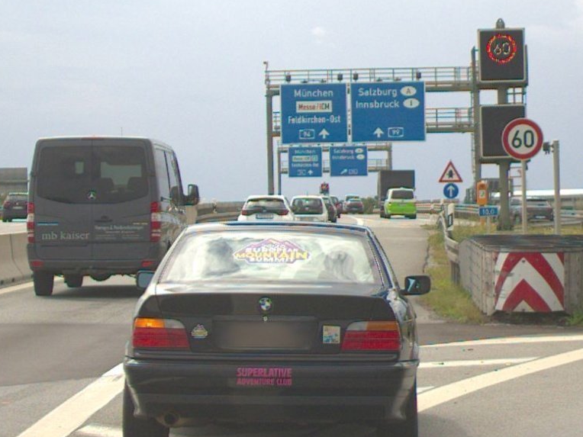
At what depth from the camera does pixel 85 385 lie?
20288 millimetres

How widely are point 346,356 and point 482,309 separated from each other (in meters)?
17.6

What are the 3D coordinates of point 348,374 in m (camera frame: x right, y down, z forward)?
(0.30, 0.82, 13.89)

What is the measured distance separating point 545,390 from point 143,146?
16514 millimetres

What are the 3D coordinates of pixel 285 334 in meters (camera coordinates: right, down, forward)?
(-0.03, 0.61, 13.96)

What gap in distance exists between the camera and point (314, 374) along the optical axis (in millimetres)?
13927

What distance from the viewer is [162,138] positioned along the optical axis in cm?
3651

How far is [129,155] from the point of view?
120ft

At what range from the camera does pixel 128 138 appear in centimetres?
3650

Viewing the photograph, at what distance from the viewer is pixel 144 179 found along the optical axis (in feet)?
120

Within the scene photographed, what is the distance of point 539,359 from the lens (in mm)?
24125

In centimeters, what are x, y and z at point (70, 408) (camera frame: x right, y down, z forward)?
(-154, 132, 1828)

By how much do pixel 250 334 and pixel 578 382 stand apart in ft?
25.3

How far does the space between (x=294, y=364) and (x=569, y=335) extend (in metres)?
14.1

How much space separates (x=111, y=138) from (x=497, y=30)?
42.7m

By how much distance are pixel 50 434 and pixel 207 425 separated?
8.40 ft

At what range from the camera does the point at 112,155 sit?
3660 cm

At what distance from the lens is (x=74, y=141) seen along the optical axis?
3649 cm
